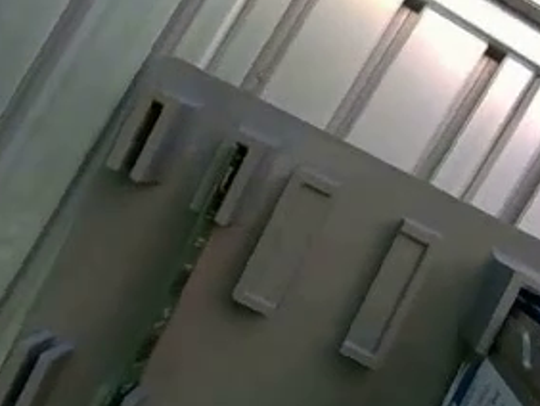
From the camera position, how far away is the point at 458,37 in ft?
1.000

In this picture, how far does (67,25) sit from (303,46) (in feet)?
0.320

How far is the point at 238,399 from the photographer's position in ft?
1.030

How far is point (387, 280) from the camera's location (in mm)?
298

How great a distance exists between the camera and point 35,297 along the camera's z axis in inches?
12.73

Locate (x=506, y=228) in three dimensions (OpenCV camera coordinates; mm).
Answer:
(96, 11, 300)

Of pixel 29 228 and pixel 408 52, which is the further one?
pixel 29 228

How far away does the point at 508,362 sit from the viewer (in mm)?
242

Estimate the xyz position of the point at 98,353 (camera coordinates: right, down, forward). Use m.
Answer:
(-0.069, 0.061, 0.321)

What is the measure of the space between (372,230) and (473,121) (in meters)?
0.062

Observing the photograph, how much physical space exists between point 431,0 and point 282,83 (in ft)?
0.231

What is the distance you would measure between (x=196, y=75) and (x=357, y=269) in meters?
0.102

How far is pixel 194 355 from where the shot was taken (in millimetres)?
315

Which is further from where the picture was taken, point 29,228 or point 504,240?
point 29,228

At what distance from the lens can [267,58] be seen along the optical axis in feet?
1.042

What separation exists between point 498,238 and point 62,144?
0.184m

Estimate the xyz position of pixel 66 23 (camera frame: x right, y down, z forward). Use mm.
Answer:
(-83, -74, 322)

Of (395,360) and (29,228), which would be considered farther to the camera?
(29,228)

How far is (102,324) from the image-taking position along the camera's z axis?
0.320 meters

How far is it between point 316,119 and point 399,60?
4.2 centimetres

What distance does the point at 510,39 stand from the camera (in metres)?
0.303
